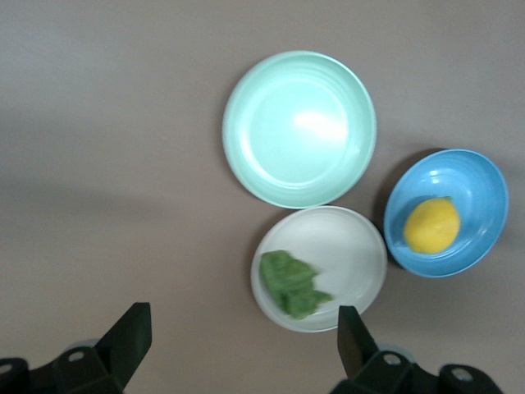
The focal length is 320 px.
Q1. Shifting the gripper to the camera's left: is that moving closer to the lemon?
A1. No.

Q2. Is the gripper's right side, from the camera's view, the side facing the lemon?
A2. Yes.

